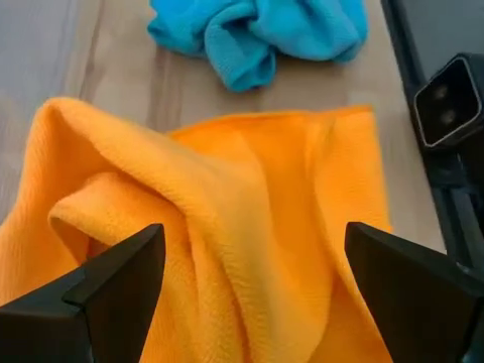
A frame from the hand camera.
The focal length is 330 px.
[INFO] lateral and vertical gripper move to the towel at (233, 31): 0 cm to the left; 8 cm up
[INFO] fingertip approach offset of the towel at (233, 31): 14 cm
